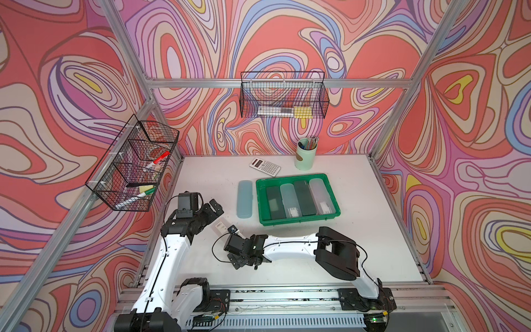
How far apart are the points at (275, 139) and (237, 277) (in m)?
0.74
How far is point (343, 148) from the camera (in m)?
1.25
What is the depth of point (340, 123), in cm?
110.9
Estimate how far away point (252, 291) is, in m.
0.78
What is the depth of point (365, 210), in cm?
99.3
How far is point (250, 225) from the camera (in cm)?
93.3
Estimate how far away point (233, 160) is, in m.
1.26
